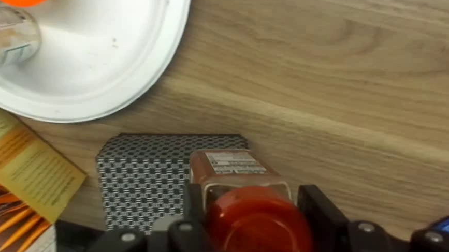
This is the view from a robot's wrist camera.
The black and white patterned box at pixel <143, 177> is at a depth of 11.4 inches.
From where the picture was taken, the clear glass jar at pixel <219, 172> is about 7.1 inches away.
